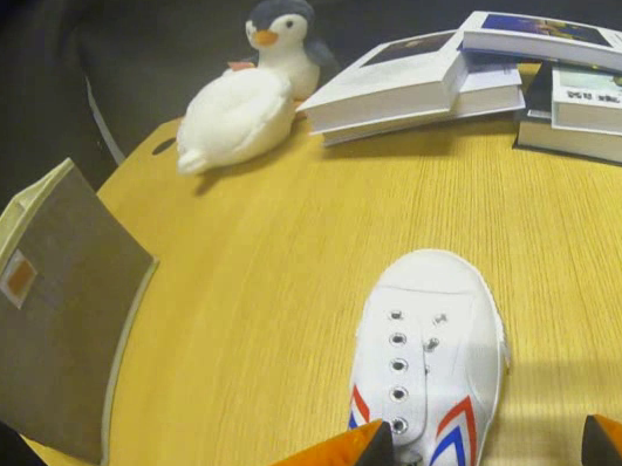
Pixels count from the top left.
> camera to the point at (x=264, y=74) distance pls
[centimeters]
48.8cm.
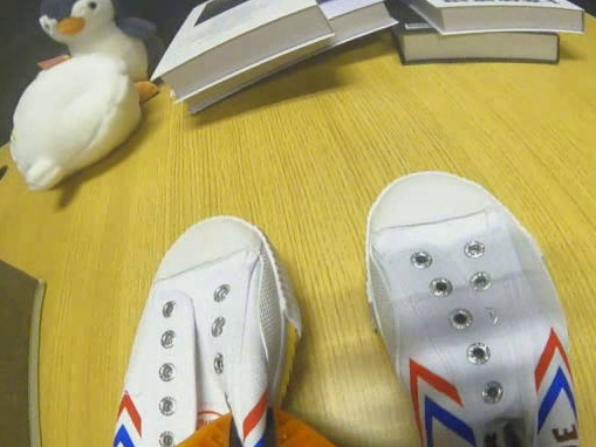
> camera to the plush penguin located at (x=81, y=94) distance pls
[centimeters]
33.2cm.
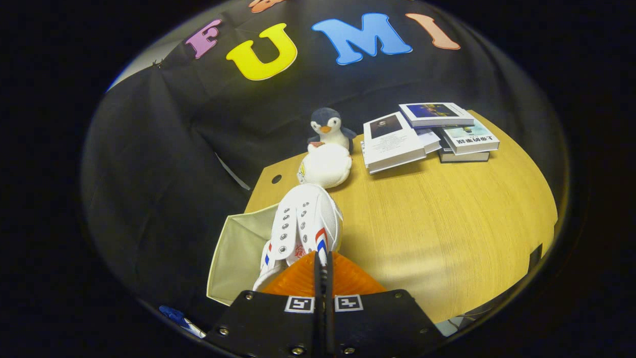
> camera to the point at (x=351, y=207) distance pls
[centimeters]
44.6cm.
